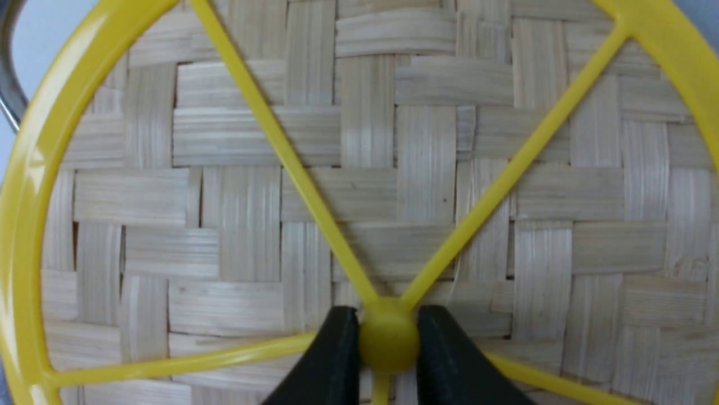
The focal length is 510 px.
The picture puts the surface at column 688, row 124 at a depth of 0.126 meters.
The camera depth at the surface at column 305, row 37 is 0.121 meters.
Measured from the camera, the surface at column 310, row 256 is 0.118 meters away.
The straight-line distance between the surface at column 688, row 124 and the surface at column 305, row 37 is 0.096 meters.
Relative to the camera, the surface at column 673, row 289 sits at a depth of 0.123 meters.
